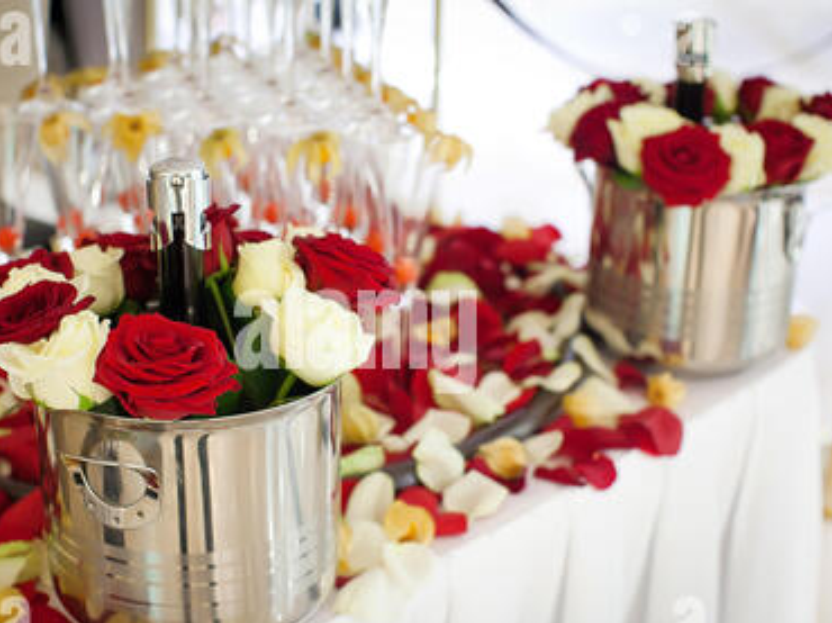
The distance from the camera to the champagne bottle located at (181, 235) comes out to one hundred seven centimetres.
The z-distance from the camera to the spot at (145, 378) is one hundred centimetres.
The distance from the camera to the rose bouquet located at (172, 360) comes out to one hundred centimetres.
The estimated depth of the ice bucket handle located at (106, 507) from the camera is one hundred eight centimetres.
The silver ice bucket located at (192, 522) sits one hundred eight centimetres from the camera.
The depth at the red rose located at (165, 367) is one hundred centimetres.
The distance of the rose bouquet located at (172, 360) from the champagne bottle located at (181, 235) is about eleven centimetres.
